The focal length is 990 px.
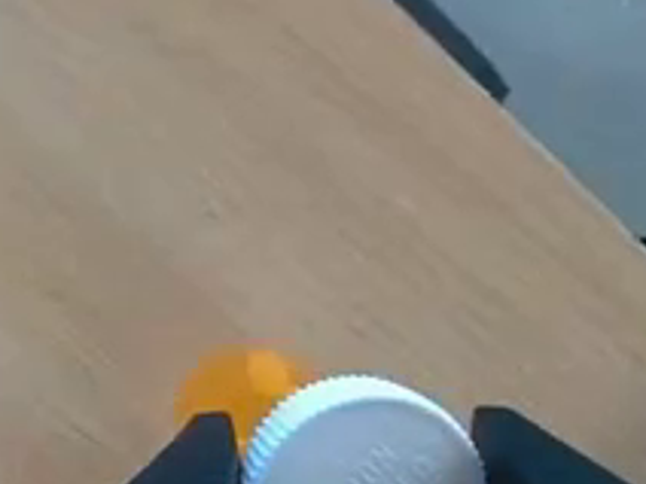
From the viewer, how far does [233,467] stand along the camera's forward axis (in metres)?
0.090

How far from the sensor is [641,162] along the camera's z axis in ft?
4.219

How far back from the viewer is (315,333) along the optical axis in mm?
172

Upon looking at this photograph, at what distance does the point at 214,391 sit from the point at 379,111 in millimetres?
57

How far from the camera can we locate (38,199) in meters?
0.161

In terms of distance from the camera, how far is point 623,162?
128.0 centimetres

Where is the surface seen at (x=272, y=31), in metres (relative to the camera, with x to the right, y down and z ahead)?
(-0.009, -0.036, 0.172)

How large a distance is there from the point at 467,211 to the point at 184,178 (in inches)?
2.02

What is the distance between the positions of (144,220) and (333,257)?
0.033m

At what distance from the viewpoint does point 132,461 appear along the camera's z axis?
0.538 ft

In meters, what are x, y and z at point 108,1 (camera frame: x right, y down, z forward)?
(-0.036, -0.040, 0.165)

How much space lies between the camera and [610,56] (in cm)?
127.8

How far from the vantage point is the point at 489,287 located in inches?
7.10

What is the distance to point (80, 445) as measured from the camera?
162 mm

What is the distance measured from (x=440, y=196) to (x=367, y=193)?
1.4 centimetres

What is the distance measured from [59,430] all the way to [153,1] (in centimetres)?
7.4

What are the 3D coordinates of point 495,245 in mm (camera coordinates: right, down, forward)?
(31, 1, 181)
